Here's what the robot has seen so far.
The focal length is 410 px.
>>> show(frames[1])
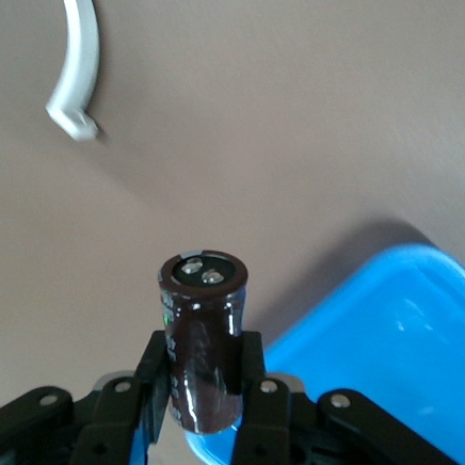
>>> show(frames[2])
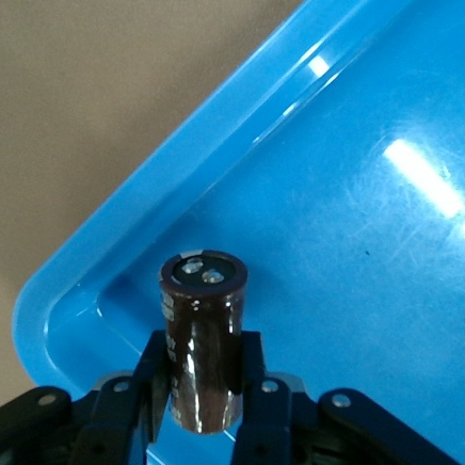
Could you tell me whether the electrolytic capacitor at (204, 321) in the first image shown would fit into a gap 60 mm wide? Yes.
